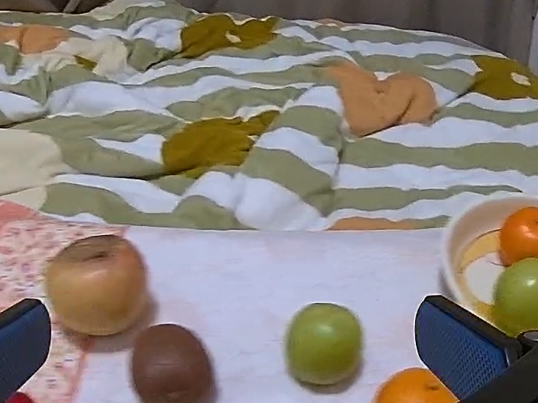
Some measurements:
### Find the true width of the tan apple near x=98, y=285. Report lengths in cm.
7.0cm

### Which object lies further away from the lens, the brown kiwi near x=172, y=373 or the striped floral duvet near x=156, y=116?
the striped floral duvet

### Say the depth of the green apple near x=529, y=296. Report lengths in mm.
363mm

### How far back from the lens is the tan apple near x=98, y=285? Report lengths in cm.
36.0cm

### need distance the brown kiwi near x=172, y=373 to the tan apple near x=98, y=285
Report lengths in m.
0.078m

